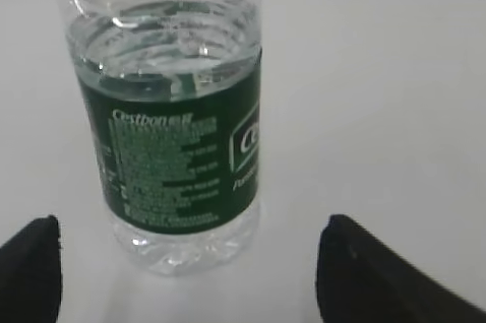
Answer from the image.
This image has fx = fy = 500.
> Across and up/down, how far is the bottle from where the TCP is pointing? (Unit: cm)
right by 0cm / up by 2cm
> Q: how far are the fingertips from the dark green label? (Unit: cm)
3cm
> How far away along the pointing direction is the bottle from the gripper fingertips? (Unit: cm)
3cm
